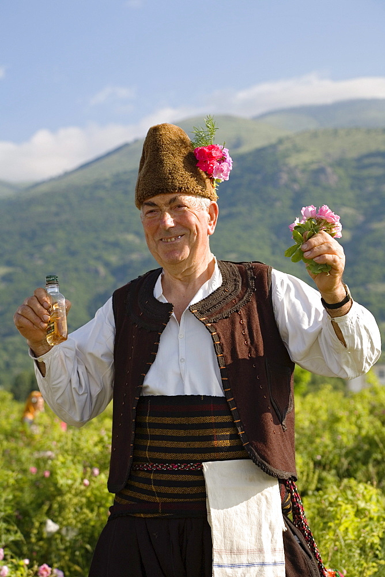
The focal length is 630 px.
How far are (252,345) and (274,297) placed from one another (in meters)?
0.23

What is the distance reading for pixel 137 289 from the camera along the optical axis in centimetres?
290

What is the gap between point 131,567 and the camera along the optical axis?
2439mm

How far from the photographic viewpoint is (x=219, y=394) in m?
2.44

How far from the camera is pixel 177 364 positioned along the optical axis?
2.55 meters

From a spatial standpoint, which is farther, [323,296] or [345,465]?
[345,465]

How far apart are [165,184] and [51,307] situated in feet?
2.26

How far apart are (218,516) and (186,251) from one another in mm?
1046

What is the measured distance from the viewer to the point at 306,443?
5680 millimetres

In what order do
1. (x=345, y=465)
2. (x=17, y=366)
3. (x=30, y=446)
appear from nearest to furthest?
(x=345, y=465), (x=30, y=446), (x=17, y=366)

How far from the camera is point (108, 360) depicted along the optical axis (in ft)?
9.22

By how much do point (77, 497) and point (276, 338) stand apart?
246 cm

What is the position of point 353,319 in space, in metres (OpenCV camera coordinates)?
(0.57, 0.11, 2.24)

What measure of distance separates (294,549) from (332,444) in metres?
3.23

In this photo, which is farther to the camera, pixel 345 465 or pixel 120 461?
pixel 345 465

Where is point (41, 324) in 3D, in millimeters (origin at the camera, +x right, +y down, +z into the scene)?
(-590, 141, 2473)

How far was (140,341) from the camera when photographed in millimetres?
2650

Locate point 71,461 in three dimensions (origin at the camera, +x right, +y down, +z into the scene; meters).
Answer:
(-0.92, 1.31, 4.79)

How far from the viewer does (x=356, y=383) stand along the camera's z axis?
217 ft

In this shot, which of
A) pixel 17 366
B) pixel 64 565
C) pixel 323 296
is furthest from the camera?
pixel 17 366

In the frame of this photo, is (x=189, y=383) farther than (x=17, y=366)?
No

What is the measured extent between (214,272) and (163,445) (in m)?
0.78

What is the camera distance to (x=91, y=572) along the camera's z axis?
2543 millimetres
